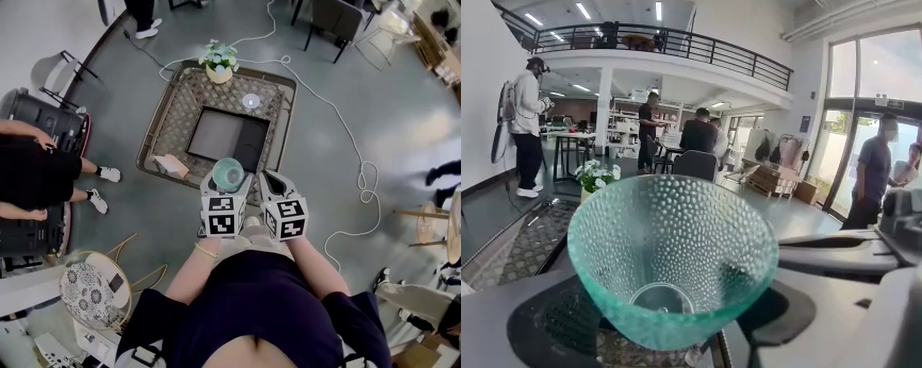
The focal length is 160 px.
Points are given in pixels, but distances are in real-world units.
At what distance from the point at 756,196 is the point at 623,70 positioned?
14.279ft

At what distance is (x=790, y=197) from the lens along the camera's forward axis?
12.428 feet

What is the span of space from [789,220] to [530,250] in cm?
309.9

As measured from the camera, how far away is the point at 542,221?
1.241ft

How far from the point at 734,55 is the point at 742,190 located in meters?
3.670

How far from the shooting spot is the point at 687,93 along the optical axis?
475.9 centimetres

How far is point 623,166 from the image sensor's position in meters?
3.233

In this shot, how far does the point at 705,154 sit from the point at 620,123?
3.253m

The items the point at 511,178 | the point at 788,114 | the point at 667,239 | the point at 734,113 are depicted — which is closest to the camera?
the point at 667,239

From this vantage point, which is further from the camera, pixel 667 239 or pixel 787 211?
pixel 787 211

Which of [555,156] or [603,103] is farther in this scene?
[603,103]

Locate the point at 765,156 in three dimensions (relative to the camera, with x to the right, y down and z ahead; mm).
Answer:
(2303, -830, 4854)

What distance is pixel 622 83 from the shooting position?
4131mm

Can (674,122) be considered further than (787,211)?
Yes

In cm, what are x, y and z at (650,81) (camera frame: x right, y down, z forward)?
(-108.8, -303.8, 416.1)

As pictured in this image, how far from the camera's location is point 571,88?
3.880 meters

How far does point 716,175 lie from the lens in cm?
162.8

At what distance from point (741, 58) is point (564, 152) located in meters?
5.027

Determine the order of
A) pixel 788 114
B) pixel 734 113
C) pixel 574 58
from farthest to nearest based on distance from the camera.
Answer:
pixel 734 113
pixel 788 114
pixel 574 58

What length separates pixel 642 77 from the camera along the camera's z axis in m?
3.890

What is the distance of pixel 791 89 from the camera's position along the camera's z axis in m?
4.306

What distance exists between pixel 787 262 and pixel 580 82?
5.862 metres

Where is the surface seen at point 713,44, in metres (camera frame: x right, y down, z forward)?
(0.739, -3.722, 3.579)
